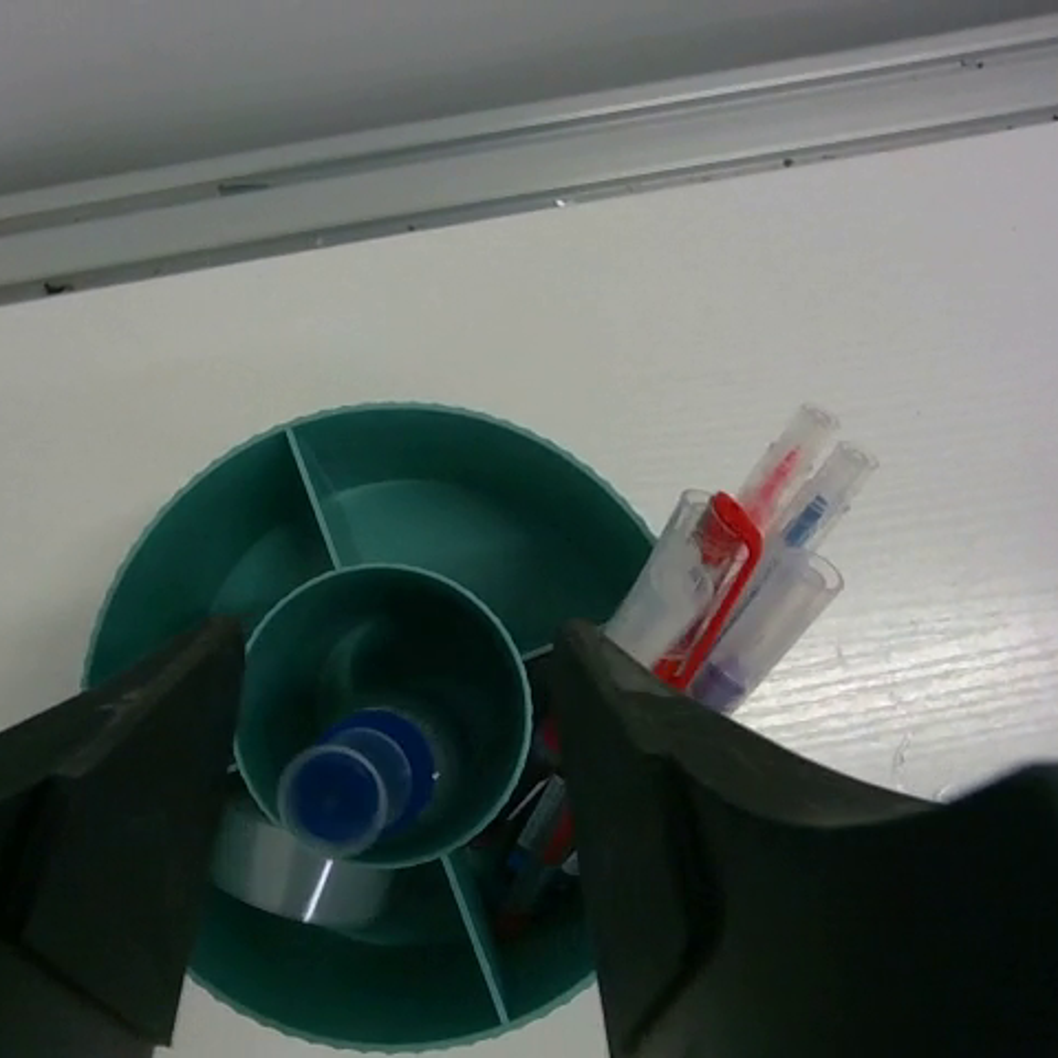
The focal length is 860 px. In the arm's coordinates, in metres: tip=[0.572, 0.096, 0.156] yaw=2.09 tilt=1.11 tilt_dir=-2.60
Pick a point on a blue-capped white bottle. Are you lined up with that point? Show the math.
Blue-capped white bottle: pixel (344, 783)
Going straight down, the gripper lands at: (415, 663)
Error right in the picture ≈ -0.007 m
Error up in the picture ≈ -0.024 m
Picture right, in the arm's axes = (cos(yaw), sin(yaw)) = (cos(2.09), sin(2.09)) = (-0.496, 0.868)
Picture up, in the arm's axes = (-sin(yaw), cos(yaw)) = (-0.868, -0.496)
Move = error right × picture right + error up × picture up = -0.007 × (-0.496, 0.868) + (-0.024) × (-0.868, -0.496) = (0.024, 0.006) m
New position = tip + move = (0.572, 0.096) + (0.024, 0.006) = (0.596, 0.102) m
Length of the move = √(0.024² + 0.006²) = 0.025 m
Lined up (within 0.02 m)? 0.025 ≥ 0.02, so no
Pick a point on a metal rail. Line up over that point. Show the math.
Metal rail: pixel (444, 166)
Going straight down, the gripper lands at: (415, 663)
Error right in the picture ≈ 0.006 m
Error up in the picture ≈ 0.208 m
Picture right, in the arm's axes = (cos(yaw), sin(yaw)) = (cos(2.09), sin(2.09)) = (-0.496, 0.868)
Picture up, in the arm's axes = (-sin(yaw), cos(yaw)) = (-0.868, -0.496)
Move = error right × picture right + error up × picture up = 0.006 × (-0.496, 0.868) + 0.208 × (-0.868, -0.496) = (-0.184, -0.098) m
New position = tip + move = (0.572, 0.096) + (-0.184, -0.098) = (0.388, -0.002) m
Length of the move = √((-0.184)² + (-0.098)²) = 0.208 m
Lined up to begin with (within 0.02 m)? 0.208 ≥ 0.02, so no
